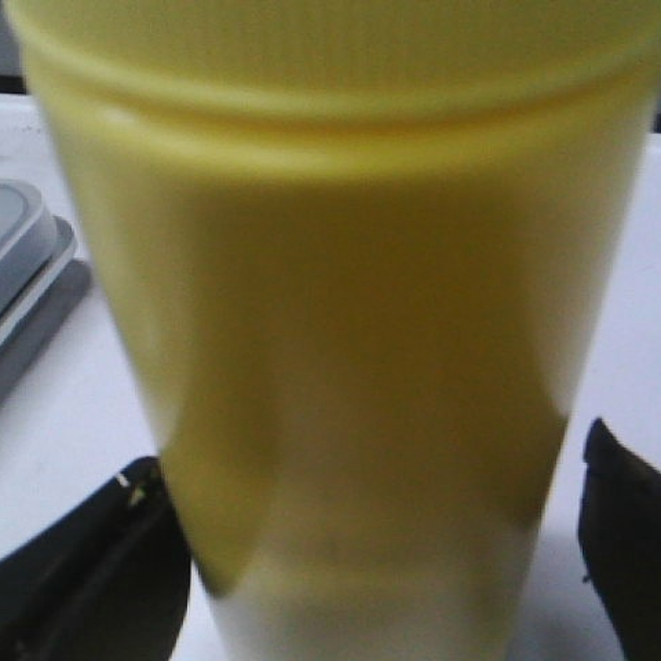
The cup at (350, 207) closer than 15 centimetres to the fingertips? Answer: Yep
